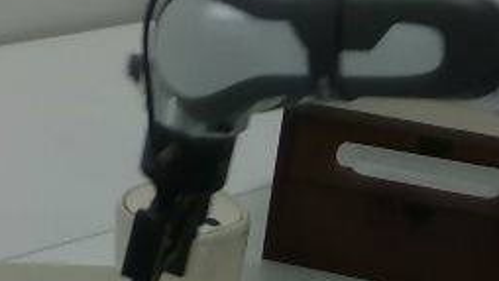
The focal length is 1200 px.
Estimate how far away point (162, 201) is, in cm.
97.4
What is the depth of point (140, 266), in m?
0.976
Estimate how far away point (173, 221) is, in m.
0.979
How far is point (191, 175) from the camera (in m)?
0.959
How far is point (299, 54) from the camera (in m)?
0.741
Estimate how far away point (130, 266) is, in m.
0.972
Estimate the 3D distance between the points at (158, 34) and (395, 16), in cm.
17.4
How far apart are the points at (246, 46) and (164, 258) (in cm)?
26.4
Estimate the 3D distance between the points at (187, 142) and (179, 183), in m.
0.036
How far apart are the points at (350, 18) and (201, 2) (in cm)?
10.8
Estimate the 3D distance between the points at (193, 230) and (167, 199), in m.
0.095
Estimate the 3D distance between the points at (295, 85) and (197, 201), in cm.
27.4
